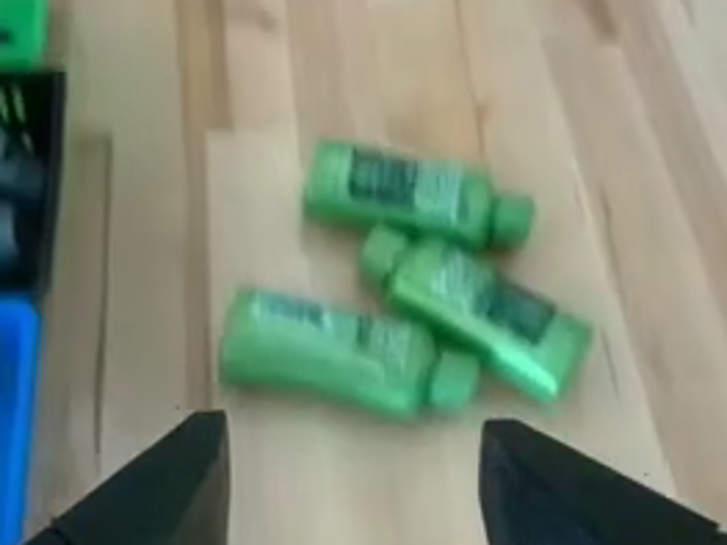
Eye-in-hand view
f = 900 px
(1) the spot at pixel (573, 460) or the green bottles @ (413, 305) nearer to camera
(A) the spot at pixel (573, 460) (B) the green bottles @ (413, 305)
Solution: (A)
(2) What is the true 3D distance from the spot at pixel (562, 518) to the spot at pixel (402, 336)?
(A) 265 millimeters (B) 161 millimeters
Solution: (A)
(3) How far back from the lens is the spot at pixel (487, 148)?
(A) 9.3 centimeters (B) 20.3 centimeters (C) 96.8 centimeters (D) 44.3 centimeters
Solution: (D)
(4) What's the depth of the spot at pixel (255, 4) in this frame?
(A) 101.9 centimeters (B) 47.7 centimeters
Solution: (B)
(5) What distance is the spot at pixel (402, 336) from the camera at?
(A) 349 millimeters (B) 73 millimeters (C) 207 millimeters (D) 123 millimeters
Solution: (A)
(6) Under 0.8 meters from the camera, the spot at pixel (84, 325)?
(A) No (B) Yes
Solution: (B)
